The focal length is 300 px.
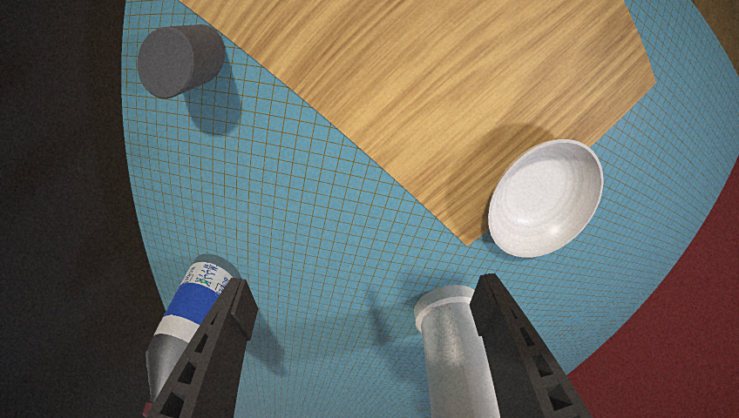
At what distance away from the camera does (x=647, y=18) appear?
16.7cm

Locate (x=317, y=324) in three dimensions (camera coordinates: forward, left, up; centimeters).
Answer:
(39.7, 7.3, -16.2)

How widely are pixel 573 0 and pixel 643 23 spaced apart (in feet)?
0.335

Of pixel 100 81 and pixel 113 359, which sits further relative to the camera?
pixel 113 359

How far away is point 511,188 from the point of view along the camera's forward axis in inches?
10.73

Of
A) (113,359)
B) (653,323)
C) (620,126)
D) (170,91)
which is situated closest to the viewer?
(170,91)

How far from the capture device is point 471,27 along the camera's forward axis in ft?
0.646

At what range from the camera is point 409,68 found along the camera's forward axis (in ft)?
0.713

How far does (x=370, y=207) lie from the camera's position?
0.955 feet

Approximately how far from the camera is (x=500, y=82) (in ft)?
0.724

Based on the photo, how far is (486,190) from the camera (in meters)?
0.278

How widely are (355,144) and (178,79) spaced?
0.505 feet

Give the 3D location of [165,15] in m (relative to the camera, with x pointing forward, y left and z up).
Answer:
(0.180, 0.177, 0.168)

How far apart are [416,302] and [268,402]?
1.690 ft

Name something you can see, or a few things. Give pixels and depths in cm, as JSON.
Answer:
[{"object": "bowl", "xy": [545, 198], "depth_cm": 27.9}, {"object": "cylinder", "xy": [179, 59], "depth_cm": 15.9}, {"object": "bottle", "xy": [185, 317], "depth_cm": 24.6}]

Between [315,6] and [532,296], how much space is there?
434 millimetres

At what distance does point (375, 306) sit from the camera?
1.225ft

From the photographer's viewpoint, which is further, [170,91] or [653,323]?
[653,323]
